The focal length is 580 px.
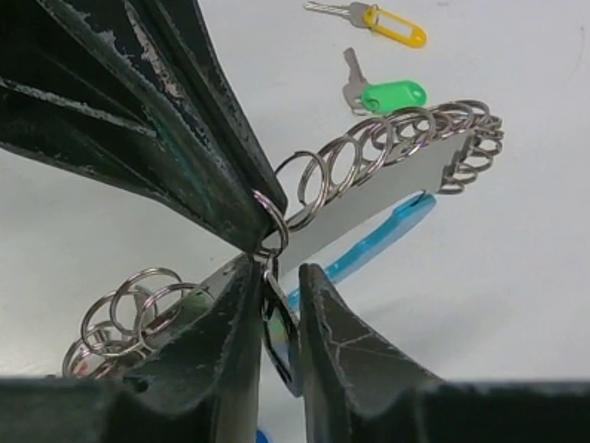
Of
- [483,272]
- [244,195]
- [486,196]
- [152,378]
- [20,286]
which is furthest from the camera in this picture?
[486,196]

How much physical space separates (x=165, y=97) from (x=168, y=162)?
2.3 cm

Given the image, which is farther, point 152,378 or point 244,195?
point 244,195

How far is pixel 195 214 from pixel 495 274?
23.6cm

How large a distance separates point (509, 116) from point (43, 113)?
32.9cm

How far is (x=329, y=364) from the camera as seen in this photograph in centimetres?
8.4

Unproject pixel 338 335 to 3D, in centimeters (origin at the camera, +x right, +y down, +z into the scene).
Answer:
(0.7, 1.9, 9.6)

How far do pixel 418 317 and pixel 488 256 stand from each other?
0.06 meters

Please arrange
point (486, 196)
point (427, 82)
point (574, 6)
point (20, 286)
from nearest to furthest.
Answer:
point (20, 286)
point (486, 196)
point (427, 82)
point (574, 6)

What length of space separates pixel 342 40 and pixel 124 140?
0.28 meters

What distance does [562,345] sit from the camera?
12.51 inches

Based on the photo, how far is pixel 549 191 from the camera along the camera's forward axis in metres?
0.37

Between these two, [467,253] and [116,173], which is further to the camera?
[467,253]

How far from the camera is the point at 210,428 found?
46mm

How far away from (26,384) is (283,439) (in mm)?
247

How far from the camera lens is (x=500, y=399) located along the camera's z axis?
0.111 feet

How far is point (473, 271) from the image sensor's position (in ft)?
1.08

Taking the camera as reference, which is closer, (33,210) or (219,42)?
(33,210)

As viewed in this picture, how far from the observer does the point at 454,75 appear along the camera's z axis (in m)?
0.40

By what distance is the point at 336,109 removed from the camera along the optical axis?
14.41 inches

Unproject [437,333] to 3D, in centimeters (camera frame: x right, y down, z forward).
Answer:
(7.5, 5.9, 30.6)

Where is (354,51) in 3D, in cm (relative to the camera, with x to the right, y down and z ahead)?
(4.0, -11.6, 39.3)

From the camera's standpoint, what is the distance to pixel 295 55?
0.38 metres
